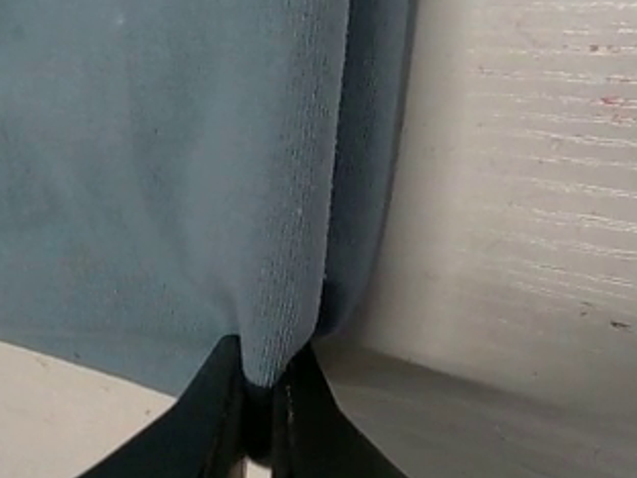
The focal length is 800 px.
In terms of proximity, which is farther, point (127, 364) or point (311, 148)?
point (127, 364)

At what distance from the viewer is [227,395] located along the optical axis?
0.366ft

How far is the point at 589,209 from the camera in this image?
110mm

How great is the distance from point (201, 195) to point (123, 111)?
0.079 ft

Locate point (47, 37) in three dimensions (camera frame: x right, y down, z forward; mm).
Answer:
(-53, -40, 158)

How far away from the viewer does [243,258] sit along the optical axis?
135 millimetres

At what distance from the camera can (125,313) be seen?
0.167 meters

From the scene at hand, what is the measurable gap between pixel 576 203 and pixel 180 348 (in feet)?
0.281

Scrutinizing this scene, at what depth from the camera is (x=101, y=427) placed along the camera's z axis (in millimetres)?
194

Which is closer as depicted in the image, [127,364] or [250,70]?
[250,70]

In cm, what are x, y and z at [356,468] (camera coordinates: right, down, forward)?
(0.4, 2.5, 8.5)

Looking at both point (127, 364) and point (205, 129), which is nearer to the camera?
point (205, 129)

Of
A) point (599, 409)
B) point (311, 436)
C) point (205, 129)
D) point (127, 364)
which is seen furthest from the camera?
point (127, 364)

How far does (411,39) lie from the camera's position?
0.392 feet

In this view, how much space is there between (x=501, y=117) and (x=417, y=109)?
0.53 inches

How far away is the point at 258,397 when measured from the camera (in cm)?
11.0

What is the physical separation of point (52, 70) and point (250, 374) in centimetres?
7.6

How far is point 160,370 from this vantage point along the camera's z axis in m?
0.169

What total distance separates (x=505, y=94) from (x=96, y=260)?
0.094m

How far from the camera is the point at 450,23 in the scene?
0.115 m

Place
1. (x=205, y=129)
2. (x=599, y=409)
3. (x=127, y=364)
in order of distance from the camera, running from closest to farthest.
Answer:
(x=599, y=409) → (x=205, y=129) → (x=127, y=364)

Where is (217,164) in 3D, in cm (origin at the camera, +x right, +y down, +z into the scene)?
(-1.7, -1.3, 13.7)

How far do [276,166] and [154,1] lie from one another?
0.038 meters
